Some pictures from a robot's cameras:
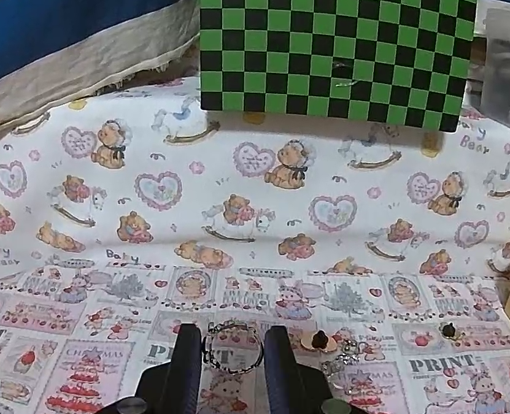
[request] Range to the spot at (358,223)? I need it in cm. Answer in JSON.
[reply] {"estimate_cm": 28.7}
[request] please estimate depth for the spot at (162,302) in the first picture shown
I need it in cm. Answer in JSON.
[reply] {"estimate_cm": 27.2}
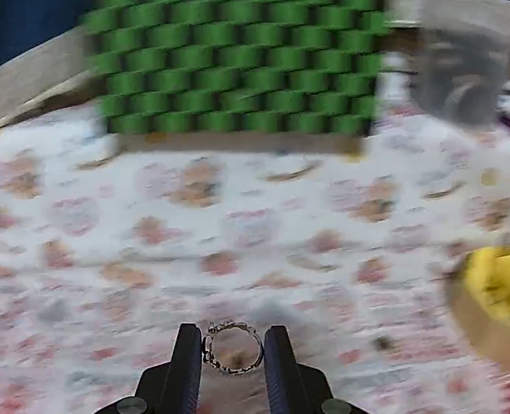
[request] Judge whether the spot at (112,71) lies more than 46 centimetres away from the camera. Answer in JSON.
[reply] {"estimate": false}
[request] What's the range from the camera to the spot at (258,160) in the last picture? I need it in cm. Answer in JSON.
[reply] {"estimate_cm": 25.5}
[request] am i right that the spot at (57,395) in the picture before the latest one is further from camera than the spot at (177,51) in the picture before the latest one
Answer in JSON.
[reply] {"estimate": false}
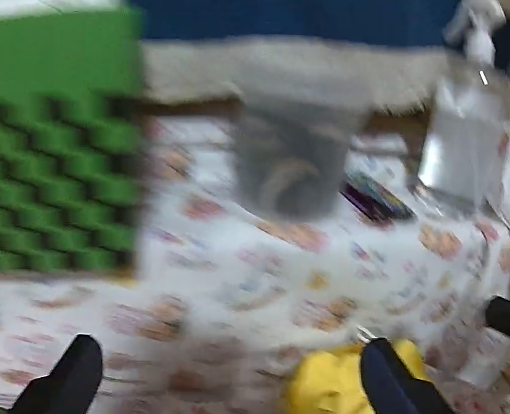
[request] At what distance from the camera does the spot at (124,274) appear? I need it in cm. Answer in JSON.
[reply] {"estimate_cm": 21.5}
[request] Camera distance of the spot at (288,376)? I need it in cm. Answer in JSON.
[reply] {"estimate_cm": 30.1}
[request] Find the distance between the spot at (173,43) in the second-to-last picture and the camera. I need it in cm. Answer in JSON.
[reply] {"estimate_cm": 19.2}
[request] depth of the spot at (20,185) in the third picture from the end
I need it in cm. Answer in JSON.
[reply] {"estimate_cm": 27.0}
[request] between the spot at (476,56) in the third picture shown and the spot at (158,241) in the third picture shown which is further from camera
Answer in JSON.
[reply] {"estimate": "spot at (476,56) in the third picture shown"}
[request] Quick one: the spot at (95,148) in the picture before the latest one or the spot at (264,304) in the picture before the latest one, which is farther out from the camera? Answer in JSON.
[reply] {"estimate": "spot at (264,304) in the picture before the latest one"}
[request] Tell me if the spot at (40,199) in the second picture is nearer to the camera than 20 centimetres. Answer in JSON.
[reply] {"estimate": false}
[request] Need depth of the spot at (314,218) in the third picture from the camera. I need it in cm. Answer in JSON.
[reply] {"estimate_cm": 26.6}
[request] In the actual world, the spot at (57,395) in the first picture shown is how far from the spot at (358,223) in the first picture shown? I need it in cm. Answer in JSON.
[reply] {"estimate_cm": 24.8}
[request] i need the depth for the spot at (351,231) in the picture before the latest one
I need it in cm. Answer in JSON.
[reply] {"estimate_cm": 28.7}
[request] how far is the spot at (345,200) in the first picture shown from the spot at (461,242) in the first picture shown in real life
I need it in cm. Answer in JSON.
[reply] {"estimate_cm": 12.2}
